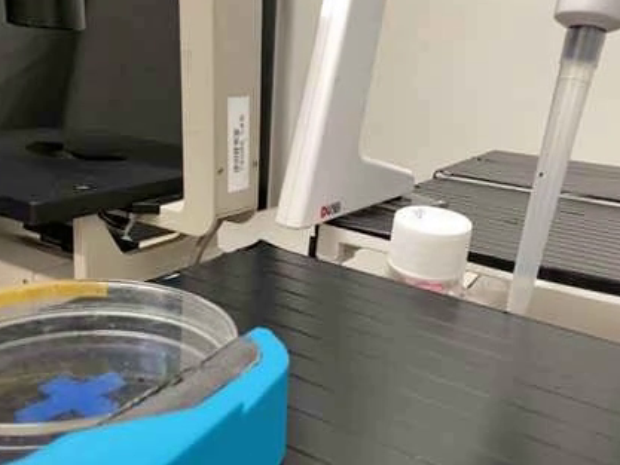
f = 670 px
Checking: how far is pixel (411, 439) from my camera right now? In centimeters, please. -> The camera is 19.1 cm from pixel (411, 439).
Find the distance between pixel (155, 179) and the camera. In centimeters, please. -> Roughly 43.6 cm from the viewpoint.
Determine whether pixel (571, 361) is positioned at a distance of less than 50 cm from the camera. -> yes
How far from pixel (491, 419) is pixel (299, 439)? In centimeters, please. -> Roughly 6.1 cm.
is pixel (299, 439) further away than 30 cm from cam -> no
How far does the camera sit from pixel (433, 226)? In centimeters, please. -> About 32.7 cm.
